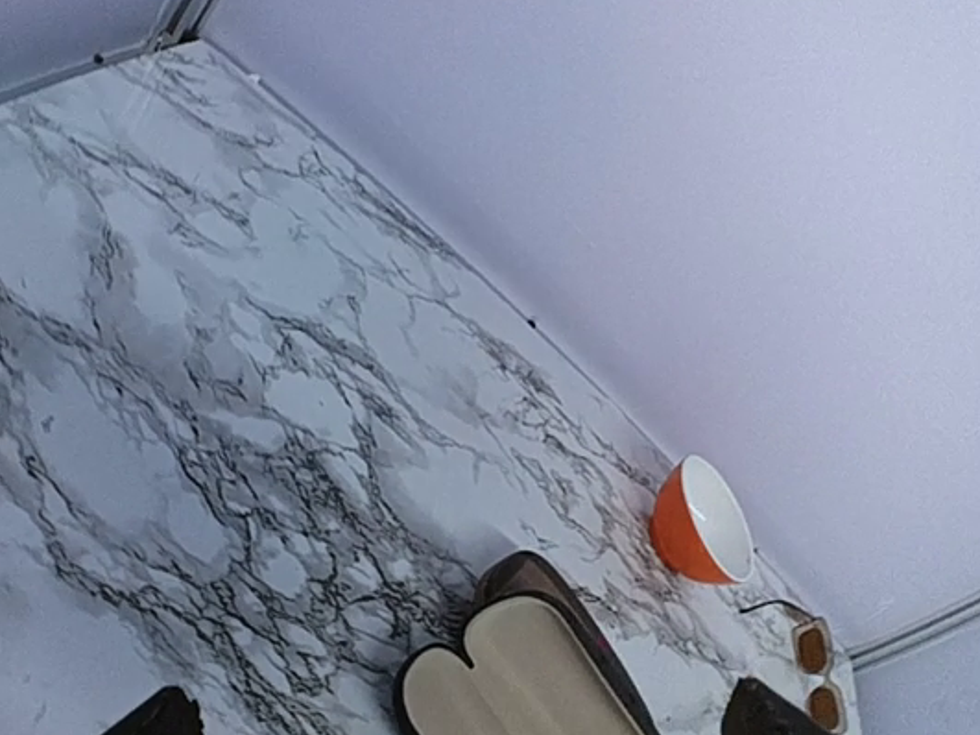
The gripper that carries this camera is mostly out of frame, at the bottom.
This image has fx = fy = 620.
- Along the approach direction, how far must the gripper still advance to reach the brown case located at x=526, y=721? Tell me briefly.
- 128 millimeters or so.
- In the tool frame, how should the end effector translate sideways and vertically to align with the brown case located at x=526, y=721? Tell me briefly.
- Shift 35 millimeters to the right and 174 millimeters down.
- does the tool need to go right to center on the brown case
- Yes
